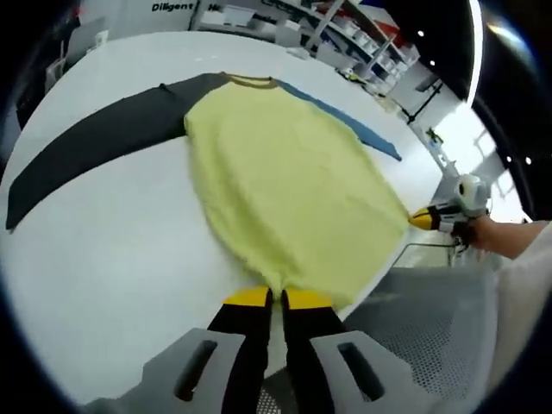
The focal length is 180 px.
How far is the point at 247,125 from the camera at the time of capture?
9.23 inches

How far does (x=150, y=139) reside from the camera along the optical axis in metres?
0.163

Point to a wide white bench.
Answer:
(103,250)

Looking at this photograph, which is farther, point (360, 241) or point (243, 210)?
point (360, 241)

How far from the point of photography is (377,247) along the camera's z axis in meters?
0.228

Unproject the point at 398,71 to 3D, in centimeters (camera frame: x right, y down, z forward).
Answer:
(291.6, -331.1, 281.0)

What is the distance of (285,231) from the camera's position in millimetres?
176

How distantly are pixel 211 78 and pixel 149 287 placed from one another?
1.164ft

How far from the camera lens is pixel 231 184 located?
177mm

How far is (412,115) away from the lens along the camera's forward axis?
4.973 feet

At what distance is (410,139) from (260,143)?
3.913 ft

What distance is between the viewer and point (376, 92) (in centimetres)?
109.6

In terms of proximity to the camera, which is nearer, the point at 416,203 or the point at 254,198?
the point at 254,198

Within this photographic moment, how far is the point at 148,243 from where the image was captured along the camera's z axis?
4.74 inches

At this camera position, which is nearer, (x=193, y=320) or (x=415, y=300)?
(x=193, y=320)

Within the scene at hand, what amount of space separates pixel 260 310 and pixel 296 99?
39.8 centimetres

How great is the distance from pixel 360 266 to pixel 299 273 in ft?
0.296

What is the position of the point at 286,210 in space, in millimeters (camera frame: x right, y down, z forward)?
(7, 4, 191)
